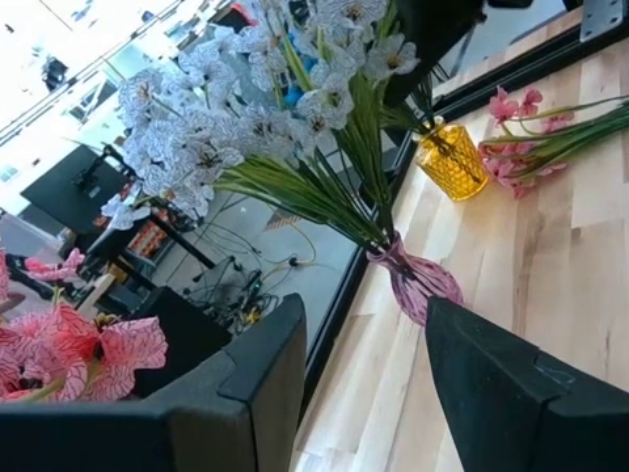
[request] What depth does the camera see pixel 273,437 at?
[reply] Depth: 7.0 cm.
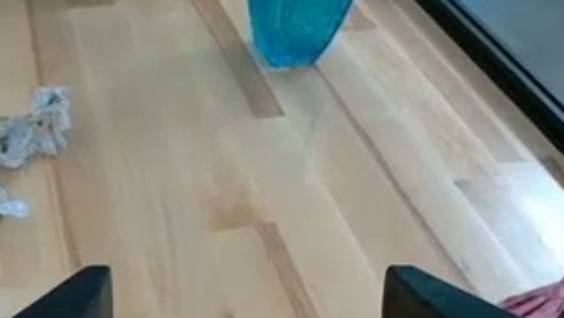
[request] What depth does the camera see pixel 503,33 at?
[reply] Depth: 244.5 cm.
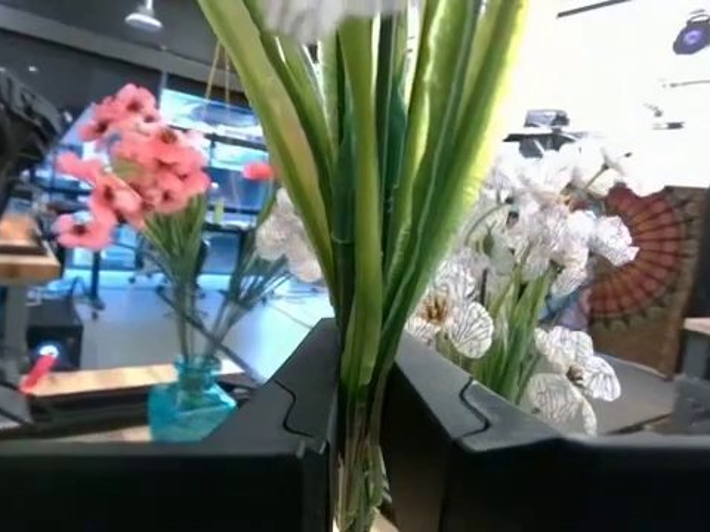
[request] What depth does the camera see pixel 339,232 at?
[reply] Depth: 8.4 cm.
